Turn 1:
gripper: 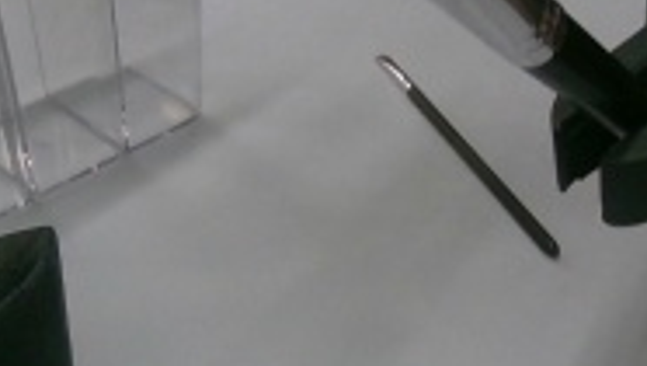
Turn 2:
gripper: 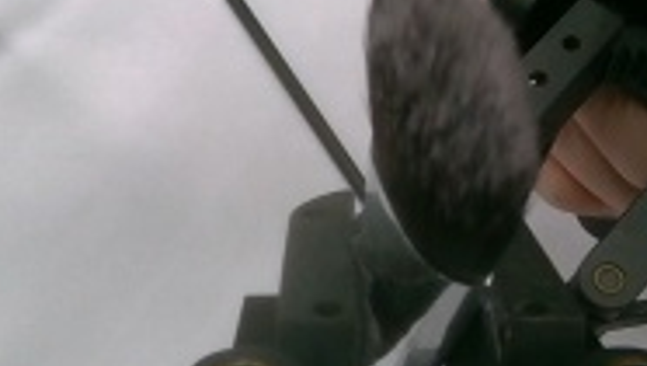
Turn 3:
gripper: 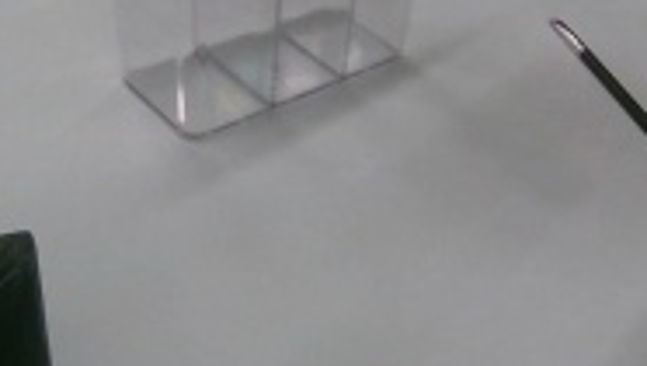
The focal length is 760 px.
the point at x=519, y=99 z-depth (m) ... 0.357
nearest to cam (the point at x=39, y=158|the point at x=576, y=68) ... point at x=39, y=158
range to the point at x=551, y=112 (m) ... 0.351
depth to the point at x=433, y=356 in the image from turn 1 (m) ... 0.233
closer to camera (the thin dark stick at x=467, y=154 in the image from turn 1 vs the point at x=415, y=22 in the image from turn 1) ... thin dark stick at x=467, y=154 in the image from turn 1
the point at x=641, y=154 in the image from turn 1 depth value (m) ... 0.153
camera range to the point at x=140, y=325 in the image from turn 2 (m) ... 0.221
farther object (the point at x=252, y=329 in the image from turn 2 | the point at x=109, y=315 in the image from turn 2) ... point at x=109, y=315 in the image from turn 2
